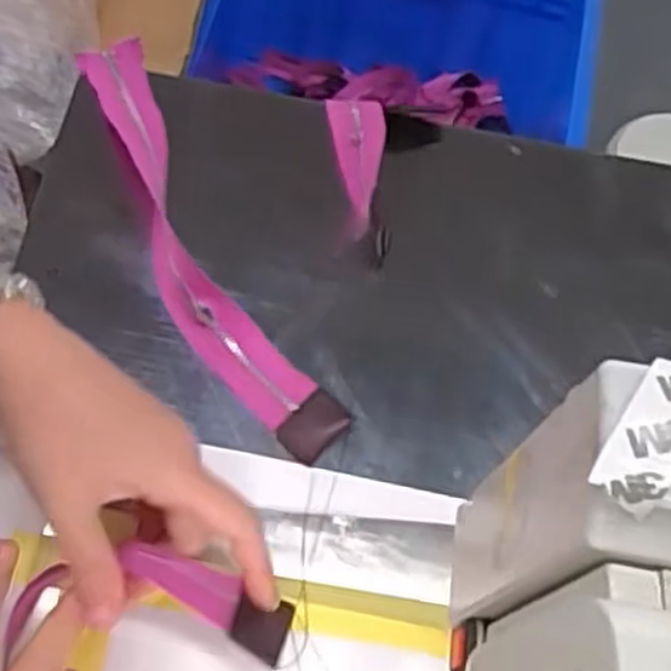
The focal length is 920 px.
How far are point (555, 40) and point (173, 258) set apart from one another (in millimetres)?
597

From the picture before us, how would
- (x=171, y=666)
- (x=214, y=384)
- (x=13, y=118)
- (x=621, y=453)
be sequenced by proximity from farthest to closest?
(x=13, y=118)
(x=214, y=384)
(x=171, y=666)
(x=621, y=453)

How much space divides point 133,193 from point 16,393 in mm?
175

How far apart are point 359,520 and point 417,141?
247 millimetres

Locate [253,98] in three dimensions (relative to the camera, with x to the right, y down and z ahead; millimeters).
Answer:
(-49, -142, 548)

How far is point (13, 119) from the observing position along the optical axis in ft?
2.320

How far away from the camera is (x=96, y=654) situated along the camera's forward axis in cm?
39.7

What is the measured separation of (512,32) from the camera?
3.080ft

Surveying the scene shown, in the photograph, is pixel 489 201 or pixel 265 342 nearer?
pixel 265 342

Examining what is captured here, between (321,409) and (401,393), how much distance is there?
5.1 centimetres

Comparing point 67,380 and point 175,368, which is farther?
point 175,368

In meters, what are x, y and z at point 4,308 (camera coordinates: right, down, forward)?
(-0.138, -0.011, 0.371)

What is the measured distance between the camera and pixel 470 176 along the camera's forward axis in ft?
1.815

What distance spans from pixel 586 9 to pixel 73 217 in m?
0.616

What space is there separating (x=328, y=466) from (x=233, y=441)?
50 millimetres

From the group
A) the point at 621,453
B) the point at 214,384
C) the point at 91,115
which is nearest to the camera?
the point at 621,453

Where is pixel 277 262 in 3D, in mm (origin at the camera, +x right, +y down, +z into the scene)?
(-32, -40, 505)

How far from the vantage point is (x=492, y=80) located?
38.82 inches

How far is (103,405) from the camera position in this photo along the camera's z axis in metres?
0.370

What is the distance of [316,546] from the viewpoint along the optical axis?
0.438 meters

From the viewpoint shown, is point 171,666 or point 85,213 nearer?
point 171,666

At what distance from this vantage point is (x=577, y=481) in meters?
0.208

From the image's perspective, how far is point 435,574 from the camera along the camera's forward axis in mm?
444
